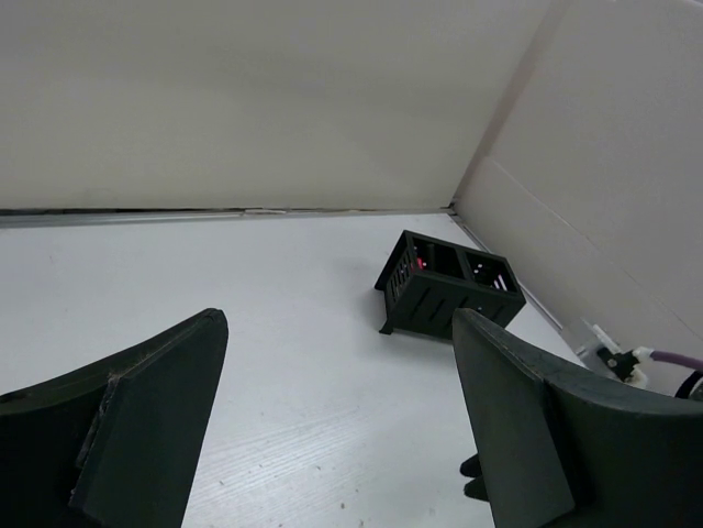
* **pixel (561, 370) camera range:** 8.9 centimeters
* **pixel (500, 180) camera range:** 99.4 centimeters
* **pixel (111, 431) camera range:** 7.9 centimeters
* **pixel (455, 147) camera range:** 96.8 centimeters
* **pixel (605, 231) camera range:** 80.8 centimeters
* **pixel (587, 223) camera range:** 83.7 centimeters
